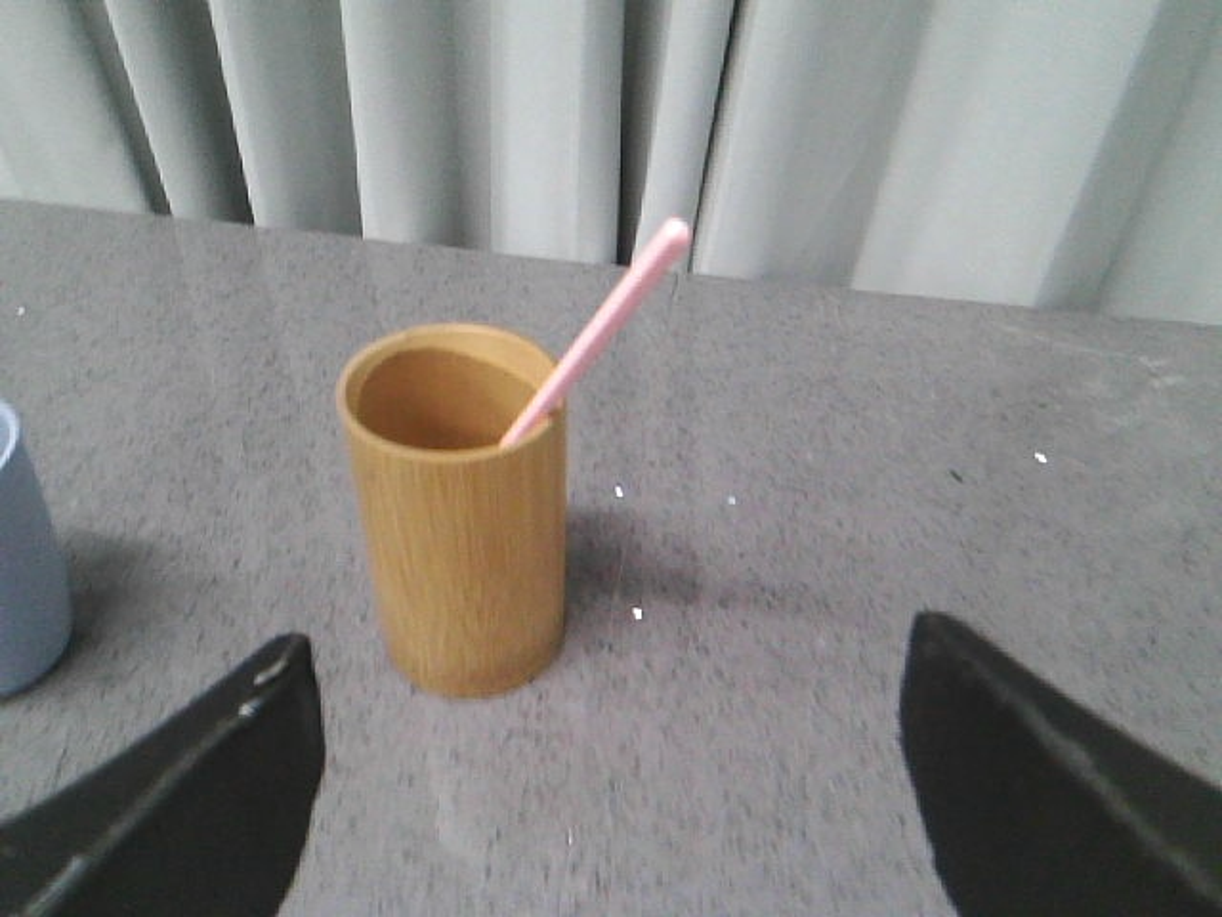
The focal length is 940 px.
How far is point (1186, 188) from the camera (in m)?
0.61
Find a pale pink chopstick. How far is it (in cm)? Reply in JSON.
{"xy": [673, 239], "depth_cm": 25.5}
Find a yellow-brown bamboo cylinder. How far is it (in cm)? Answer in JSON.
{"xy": [461, 511], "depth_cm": 31.4}
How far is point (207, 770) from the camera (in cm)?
8.3
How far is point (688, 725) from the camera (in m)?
0.38
